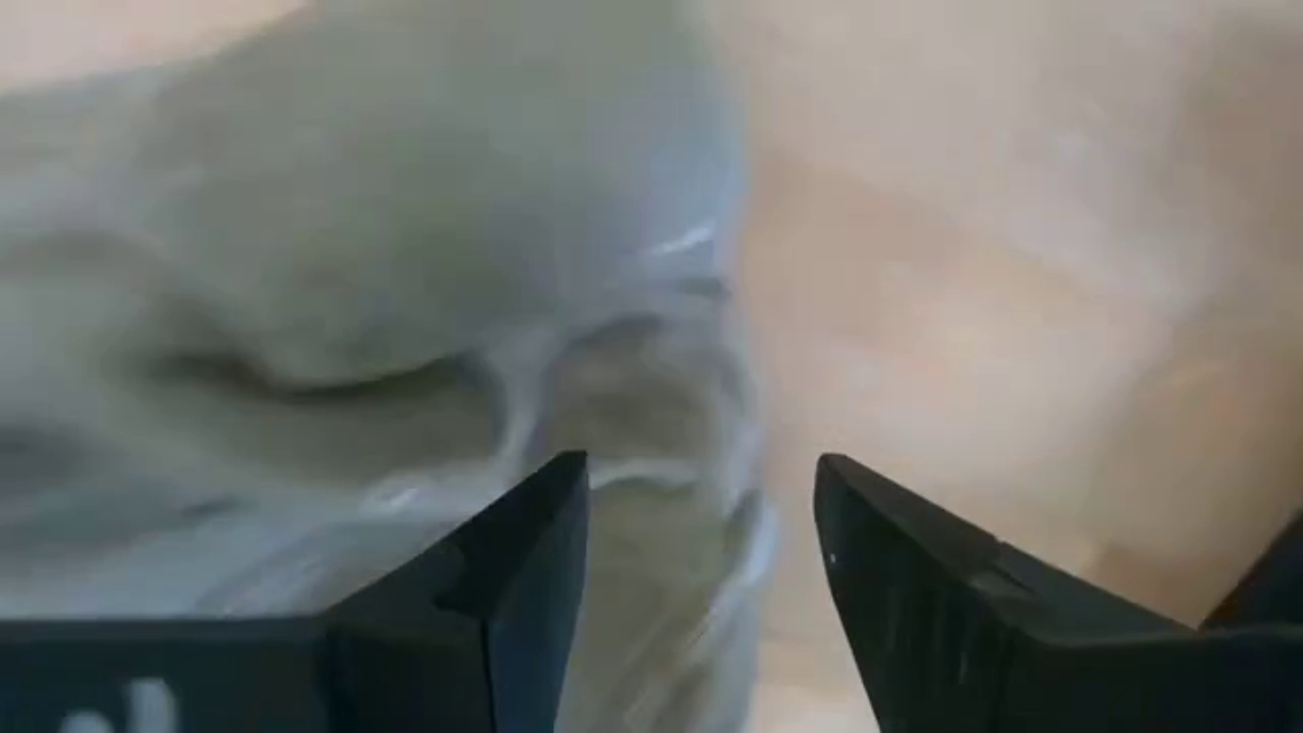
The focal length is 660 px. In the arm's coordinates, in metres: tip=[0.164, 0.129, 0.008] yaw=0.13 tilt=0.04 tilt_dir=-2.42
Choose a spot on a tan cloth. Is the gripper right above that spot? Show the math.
Tan cloth: at (367, 265)
Spot straight below the gripper: (713, 438)
Offset right in the image: about -0.058 m
Offset up in the image: about 0.033 m
Image right, in the arm's axes = (cos(yaw), sin(yaw)) = (cos(0.13), sin(0.13)) = (0.992, 0.130)
Image up, in the arm's axes = (-sin(yaw), cos(yaw)) = (-0.130, 0.992)
Move = offset right * image right + offset up * image up = -0.058 * (0.992, 0.130) + 0.033 * (-0.130, 0.992) = (-0.062, 0.025) m
New position = tip + move = (0.164, 0.129) + (-0.062, 0.025) = (0.102, 0.154) m
Length of the move = sqrt((-0.062)^2 + 0.025^2) = 0.067 m
Lined up (within 0.02 m)? 0.067 >= 0.02, so no
